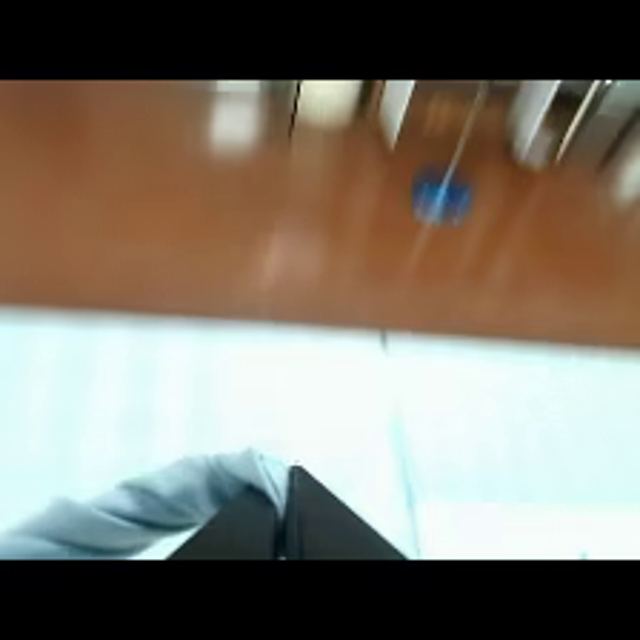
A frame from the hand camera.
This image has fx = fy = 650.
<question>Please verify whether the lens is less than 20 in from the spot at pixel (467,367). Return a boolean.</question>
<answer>false</answer>
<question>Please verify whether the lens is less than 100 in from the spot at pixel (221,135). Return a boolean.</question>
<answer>true</answer>
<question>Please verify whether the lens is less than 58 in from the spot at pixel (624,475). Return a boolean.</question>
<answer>true</answer>
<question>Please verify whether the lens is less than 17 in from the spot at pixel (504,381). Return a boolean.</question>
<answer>false</answer>
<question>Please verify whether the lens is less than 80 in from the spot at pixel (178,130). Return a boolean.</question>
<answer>true</answer>
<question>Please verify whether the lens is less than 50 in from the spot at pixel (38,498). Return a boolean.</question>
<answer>true</answer>
